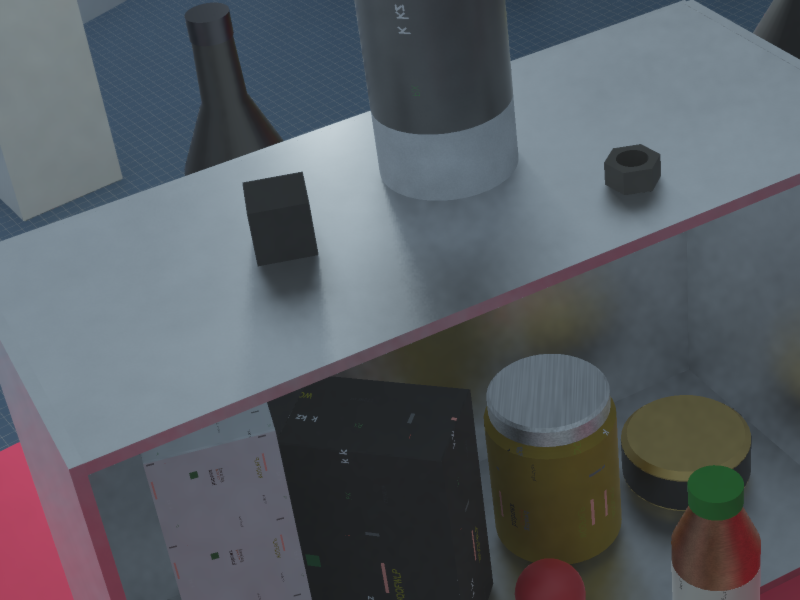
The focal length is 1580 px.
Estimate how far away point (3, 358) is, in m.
0.794
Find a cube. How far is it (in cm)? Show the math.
Location: (280, 218)
Edges: (272, 177), (287, 260)
Span in pixels = √((287 - 272)² + (260 - 177)²) = 84 px
True span ≈ 4.3 cm
Distance from the camera = focal length · true span / span in pixels = 1580 · 4.3 / 84 = 80.9 cm
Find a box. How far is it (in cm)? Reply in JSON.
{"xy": [387, 491], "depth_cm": 88.3}
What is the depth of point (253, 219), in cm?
78.0
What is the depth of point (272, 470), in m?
0.781
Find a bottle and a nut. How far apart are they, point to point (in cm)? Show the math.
Bottle: at (715, 541), depth ≈ 85.5 cm
Nut: at (632, 169), depth ≈ 80.3 cm
Gap across the image ≈ 20.4 cm
Depth gap = 85.5 - 80.3 = 5.2 cm
Distance = √(gap across the image² + depth gap²) = √(20.4² + 5.2²) = 21.1 cm
